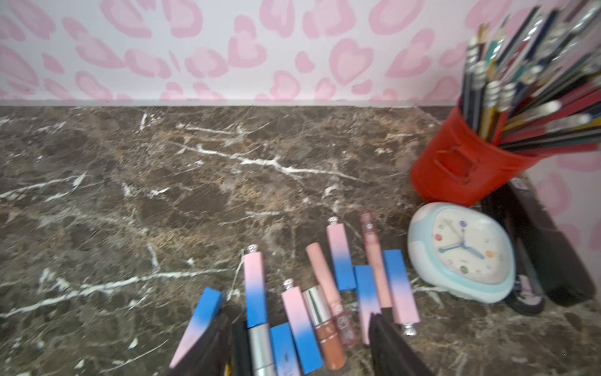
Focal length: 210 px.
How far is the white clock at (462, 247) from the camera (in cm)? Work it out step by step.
Real span ≈ 9.3 cm
Edge pixels: (452, 293), (472, 209)
Span in the image = √((472 − 452)² + (293 − 209)²) = 86 px
Depth = focal length × real span / span in the image = 210 × 9.3 / 86 = 22.7 cm
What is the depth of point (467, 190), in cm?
24.3
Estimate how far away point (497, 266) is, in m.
0.224
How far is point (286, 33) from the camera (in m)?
0.333
